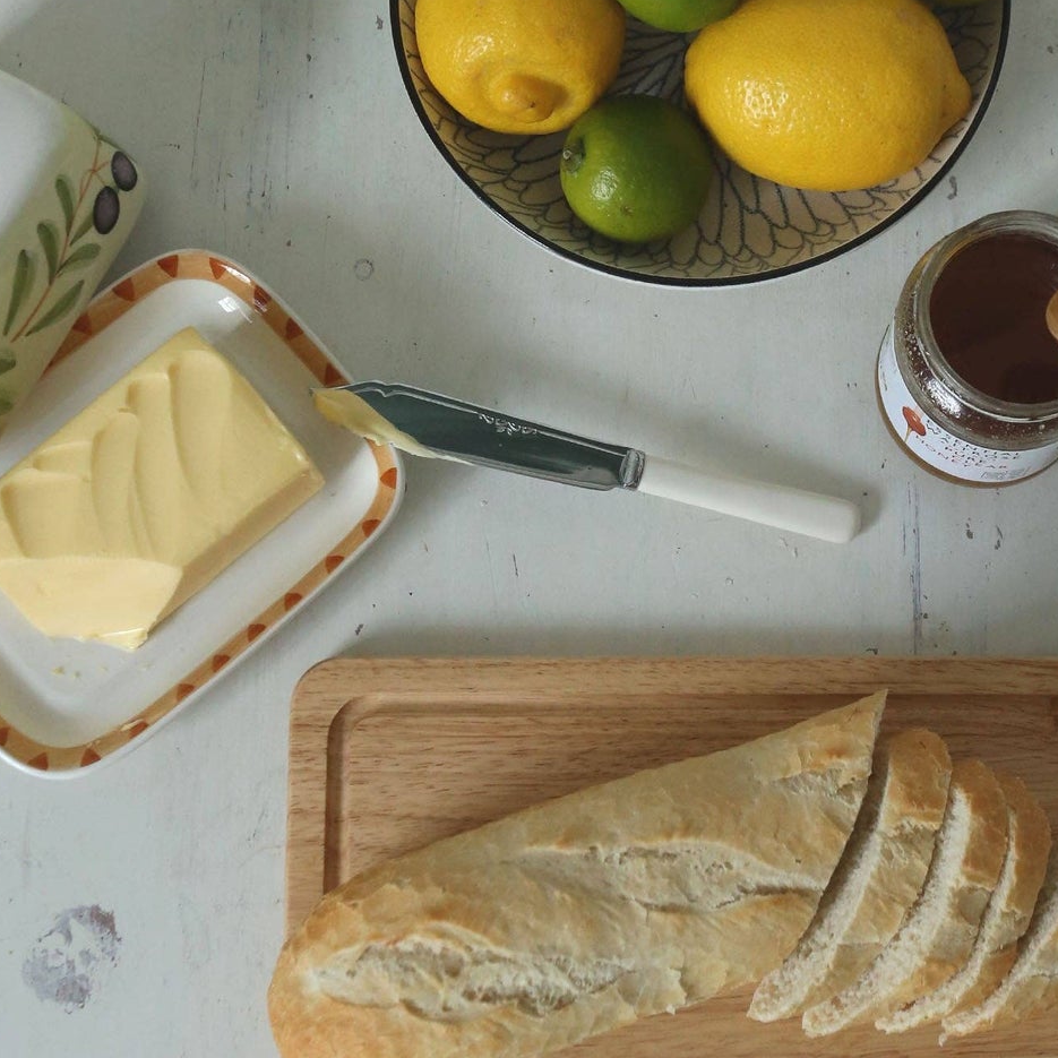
<question>What's the depth to the lemon at x=825, y=82? [centimetres]</question>
<answer>68.2</answer>
<question>Please tell me the depth of the bread loaf at x=573, y=914 as seen from the camera. [centimetres]</question>
<answer>69.9</answer>
<question>the depth at the block of butter? [centimetres]</question>
<answer>74.6</answer>
<question>Give me the direct distance from the butter knife at x=569, y=459 to the block of butter at x=138, y=499. [centimetres]</question>
<answer>14.9</answer>
<question>From the viewpoint of this shot, is the glass honey jar under 200 cm away? Reply YES or NO.</question>
<answer>YES.</answer>
<question>What depth would a depth sensor at the camera report for the butter knife? [centimetres]</question>
<answer>75.7</answer>
